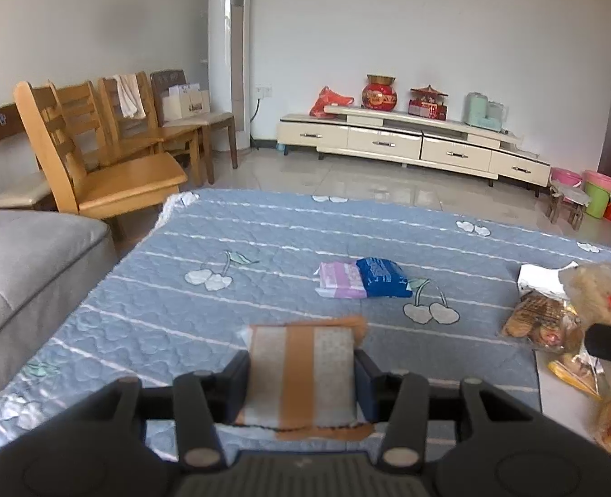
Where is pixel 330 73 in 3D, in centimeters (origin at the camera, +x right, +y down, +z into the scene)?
(19.1, -137.4, 241.5)

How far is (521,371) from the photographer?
271 millimetres

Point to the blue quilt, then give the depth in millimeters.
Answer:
(259, 252), 452 millimeters

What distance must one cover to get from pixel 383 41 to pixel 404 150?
2.890ft

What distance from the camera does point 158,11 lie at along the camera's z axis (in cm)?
175.5

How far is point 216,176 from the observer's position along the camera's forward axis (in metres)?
2.144

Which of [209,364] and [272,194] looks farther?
[272,194]

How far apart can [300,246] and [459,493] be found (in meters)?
0.426

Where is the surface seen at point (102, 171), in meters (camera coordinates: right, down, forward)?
(-0.719, -0.291, 1.038)

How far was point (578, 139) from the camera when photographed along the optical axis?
2.053m

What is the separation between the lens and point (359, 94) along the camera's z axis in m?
2.446

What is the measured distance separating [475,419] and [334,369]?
6.8cm

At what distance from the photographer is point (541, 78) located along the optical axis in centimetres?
194.4

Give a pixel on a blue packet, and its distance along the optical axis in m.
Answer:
(384, 277), 0.367 m

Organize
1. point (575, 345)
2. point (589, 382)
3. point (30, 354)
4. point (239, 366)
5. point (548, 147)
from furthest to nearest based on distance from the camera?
point (548, 147), point (30, 354), point (575, 345), point (589, 382), point (239, 366)

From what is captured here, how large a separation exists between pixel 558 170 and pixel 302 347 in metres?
2.935

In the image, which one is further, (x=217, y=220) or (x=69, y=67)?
(x=69, y=67)

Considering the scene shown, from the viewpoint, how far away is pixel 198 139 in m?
1.880

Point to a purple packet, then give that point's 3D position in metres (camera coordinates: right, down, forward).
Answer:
[341,281], at (0.039, 0.036, 0.371)

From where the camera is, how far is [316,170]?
2.333 metres
